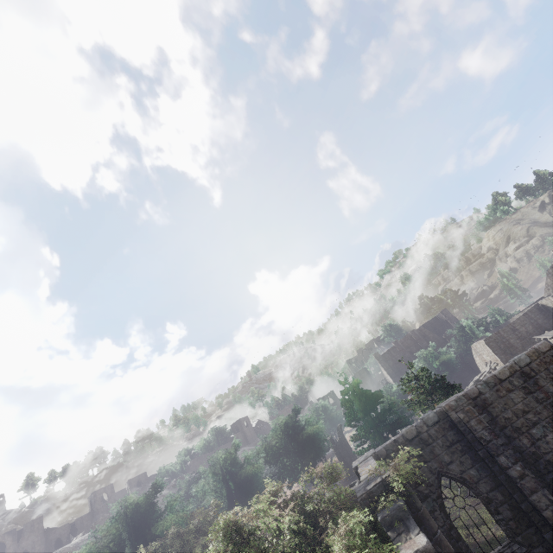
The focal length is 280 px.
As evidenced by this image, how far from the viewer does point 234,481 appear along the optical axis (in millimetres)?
37188

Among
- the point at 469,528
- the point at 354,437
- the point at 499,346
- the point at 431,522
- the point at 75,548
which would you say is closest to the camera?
the point at 431,522

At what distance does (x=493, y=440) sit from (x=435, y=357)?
1702 inches

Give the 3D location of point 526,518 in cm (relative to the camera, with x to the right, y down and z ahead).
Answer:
(979, 945, 1082)

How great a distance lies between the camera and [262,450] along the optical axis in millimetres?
41156

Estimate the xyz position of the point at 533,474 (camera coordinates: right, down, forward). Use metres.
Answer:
(10.34, 7.97, 11.12)

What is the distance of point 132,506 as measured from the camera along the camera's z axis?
28.6 m

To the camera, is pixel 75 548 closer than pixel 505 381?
No

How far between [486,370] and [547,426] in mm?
26717

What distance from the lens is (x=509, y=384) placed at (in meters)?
12.8

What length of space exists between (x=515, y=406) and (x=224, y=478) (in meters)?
37.2

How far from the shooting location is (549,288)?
45.9 meters

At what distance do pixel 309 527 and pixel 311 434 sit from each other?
124 feet

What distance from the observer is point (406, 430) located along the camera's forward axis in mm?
12812

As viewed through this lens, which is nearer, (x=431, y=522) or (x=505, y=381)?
(x=431, y=522)

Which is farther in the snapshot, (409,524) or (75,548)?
(75,548)

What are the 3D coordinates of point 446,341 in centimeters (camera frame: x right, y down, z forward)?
(3554, 1365, 5788)

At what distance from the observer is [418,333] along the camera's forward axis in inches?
2351

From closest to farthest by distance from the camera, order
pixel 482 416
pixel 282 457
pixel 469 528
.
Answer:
pixel 482 416, pixel 469 528, pixel 282 457

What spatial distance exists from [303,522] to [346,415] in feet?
72.9

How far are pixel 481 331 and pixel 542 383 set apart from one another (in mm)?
41038

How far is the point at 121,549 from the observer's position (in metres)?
26.5

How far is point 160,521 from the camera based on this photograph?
2833cm
